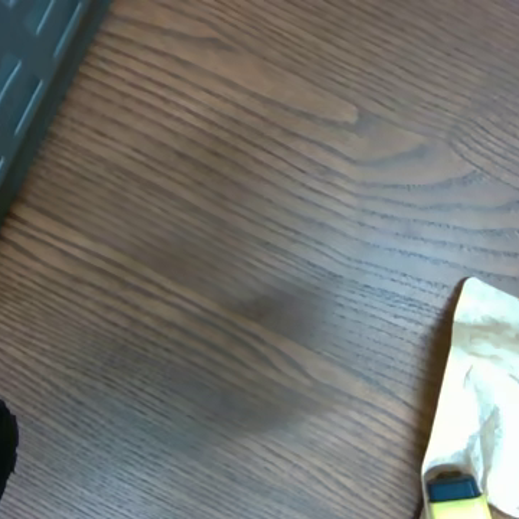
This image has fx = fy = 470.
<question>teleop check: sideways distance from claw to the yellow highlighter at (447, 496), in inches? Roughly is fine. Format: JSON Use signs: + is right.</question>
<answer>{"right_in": 3}</answer>
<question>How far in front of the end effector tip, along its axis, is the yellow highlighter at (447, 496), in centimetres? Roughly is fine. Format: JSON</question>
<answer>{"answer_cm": 7}</answer>
